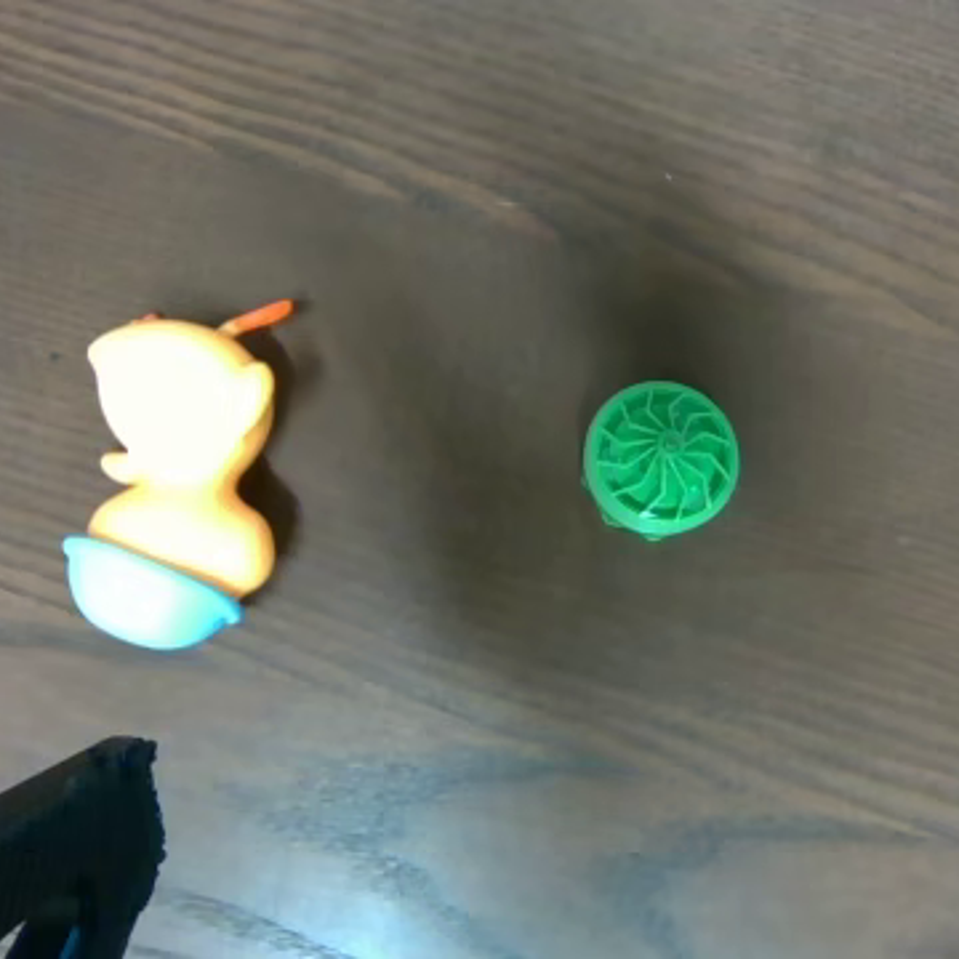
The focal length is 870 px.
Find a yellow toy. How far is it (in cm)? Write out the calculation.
Pixel: (171, 555)
Endpoints: (162, 645), (185, 324)
Apparent size = √((185 - 162)² + (645 - 324)²) = 322 px
Real size ≈ 9.8 cm
Distance = focal length · real size / apparent size = 870 · 9.8 / 322 = 26.5 cm
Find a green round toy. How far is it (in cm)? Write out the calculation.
Pixel: (664, 462)
Endpoints: (625, 389), (694, 527)
Apparent size = √((694 - 625)² + (527 - 389)²) = 154 px
Real size ≈ 5.1 cm
Distance = focal length · real size / apparent size = 870 · 5.1 / 154 = 28.8 cm
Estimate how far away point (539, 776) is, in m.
0.283
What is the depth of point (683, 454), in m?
0.283
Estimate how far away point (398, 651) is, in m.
0.289
